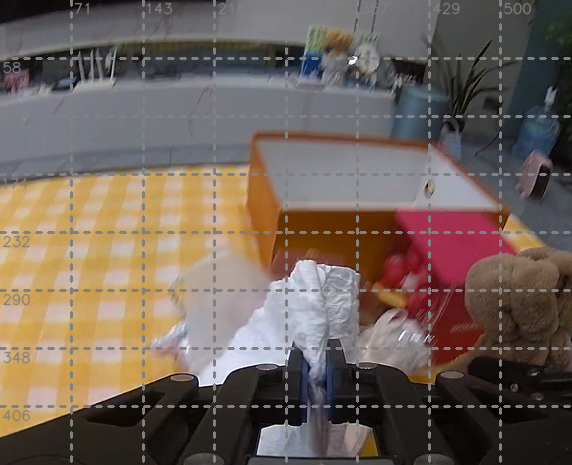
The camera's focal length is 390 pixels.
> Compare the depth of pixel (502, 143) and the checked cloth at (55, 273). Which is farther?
pixel (502, 143)
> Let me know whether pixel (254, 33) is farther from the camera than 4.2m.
no
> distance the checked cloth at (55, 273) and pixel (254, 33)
1.77m
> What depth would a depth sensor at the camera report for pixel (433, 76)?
2.14m
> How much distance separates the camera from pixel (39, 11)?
1.39m
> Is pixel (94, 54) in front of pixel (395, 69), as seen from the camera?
yes
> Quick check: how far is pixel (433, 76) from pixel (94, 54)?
1.92m
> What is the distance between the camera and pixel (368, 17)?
1.88m
